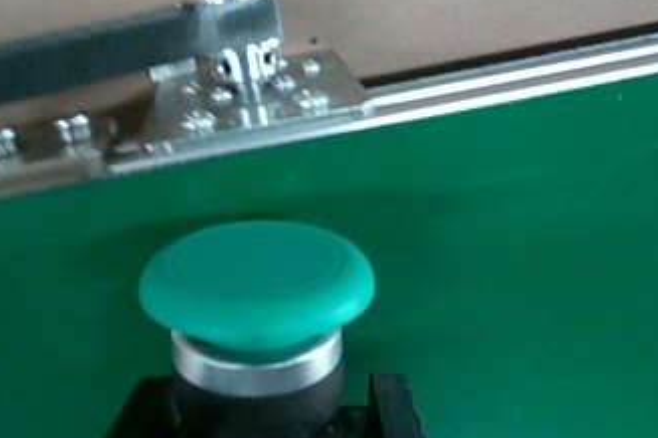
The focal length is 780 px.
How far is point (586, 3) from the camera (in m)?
0.233
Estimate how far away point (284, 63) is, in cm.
20.3
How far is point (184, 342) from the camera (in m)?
0.126
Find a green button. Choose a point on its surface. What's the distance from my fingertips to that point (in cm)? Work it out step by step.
Where the fingertips would meet: pixel (273, 419), depth ≈ 16.4 cm
Green button: pixel (256, 286), depth ≈ 12.7 cm
Ahead = object depth − fingertip depth = 12.7 − 16.4 = -3.7 cm
Right of the fingertips ≈ 0.0 cm
Down from the fingertips ≈ -3.6 cm
Straight-line distance = √(ahead² + right² + down²) = √((-3.7)² + 0.0² + (-3.6)²) = 5.2 cm
